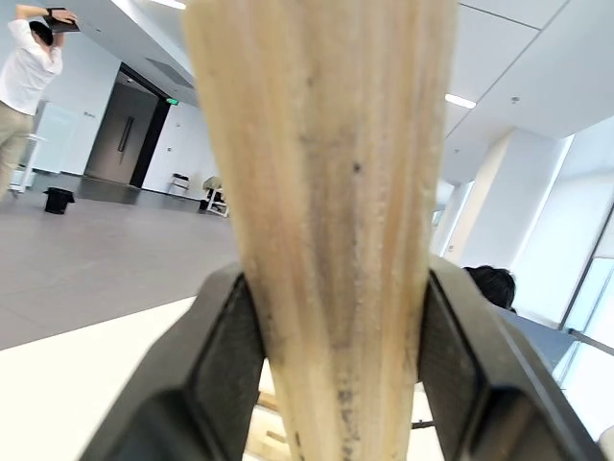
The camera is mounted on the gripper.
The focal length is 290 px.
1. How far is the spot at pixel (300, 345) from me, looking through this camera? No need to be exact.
The depth is 7 centimeters.
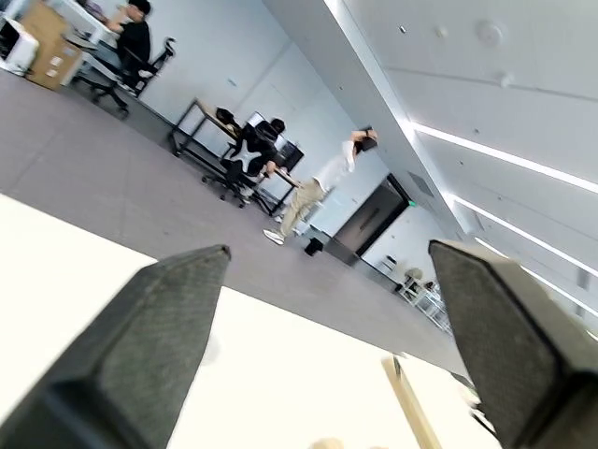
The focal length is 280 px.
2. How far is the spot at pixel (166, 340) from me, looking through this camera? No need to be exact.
The depth is 6 centimeters.
